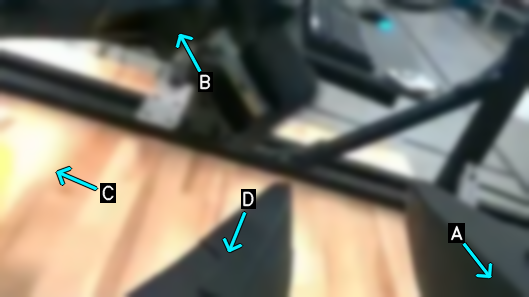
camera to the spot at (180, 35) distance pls 213 mm, roughly.
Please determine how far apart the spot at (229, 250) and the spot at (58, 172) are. I get 518 mm.
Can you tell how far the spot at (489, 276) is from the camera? Estimated at 68 mm.
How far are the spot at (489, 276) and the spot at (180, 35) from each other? Approximately 174 mm.
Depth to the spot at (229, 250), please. Around 73 mm.
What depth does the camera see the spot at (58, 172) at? The depth is 546 mm.
